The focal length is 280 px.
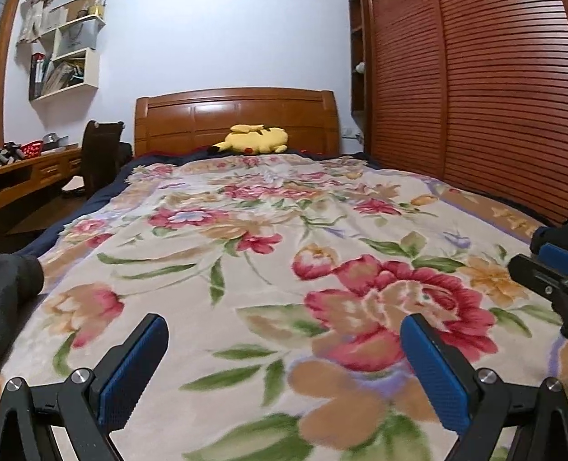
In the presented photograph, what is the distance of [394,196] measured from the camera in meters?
0.870

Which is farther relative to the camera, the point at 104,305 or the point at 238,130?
the point at 238,130

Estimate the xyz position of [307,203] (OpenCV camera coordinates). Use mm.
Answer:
(69, -79, 816)

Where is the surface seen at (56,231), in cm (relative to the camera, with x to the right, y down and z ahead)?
(-65.8, -0.4, 61.3)

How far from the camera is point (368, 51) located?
1.525 meters

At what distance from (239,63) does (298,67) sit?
0.441m

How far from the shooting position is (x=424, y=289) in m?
0.393

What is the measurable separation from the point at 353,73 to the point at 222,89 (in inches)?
39.59

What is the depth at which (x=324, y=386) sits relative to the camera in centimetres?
23.1

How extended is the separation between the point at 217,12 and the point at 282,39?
1.805 ft

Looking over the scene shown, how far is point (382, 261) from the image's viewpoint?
484 mm

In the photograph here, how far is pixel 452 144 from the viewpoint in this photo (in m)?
1.035

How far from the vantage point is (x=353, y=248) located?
534 millimetres

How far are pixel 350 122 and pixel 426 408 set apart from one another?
7.113ft

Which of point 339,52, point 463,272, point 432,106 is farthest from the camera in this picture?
point 339,52

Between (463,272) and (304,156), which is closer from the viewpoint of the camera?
(463,272)

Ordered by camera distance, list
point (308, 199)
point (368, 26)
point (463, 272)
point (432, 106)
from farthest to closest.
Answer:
point (368, 26) > point (432, 106) > point (308, 199) > point (463, 272)

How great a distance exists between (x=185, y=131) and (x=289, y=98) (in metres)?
0.773

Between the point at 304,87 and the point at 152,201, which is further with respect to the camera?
the point at 304,87

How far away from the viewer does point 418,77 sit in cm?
116.1

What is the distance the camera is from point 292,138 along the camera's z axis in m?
1.899

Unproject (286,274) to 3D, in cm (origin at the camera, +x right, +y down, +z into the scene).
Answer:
(0.4, 7.0, 43.9)

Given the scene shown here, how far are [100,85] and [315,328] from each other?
7.249 feet
